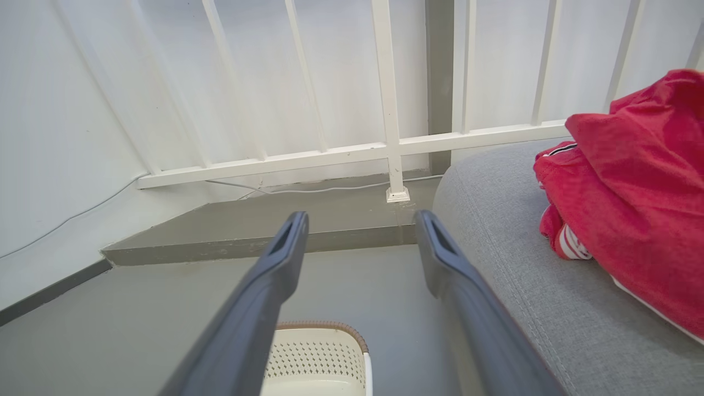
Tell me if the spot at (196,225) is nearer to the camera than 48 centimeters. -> no
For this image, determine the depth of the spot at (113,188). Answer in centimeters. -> approximately 84.7 centimeters
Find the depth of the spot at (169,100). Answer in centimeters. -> approximately 82.8 centimeters
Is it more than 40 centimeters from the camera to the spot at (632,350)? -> no
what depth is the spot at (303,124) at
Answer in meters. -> approximately 1.017 meters
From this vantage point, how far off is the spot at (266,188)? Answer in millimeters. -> approximately 1106 millimeters
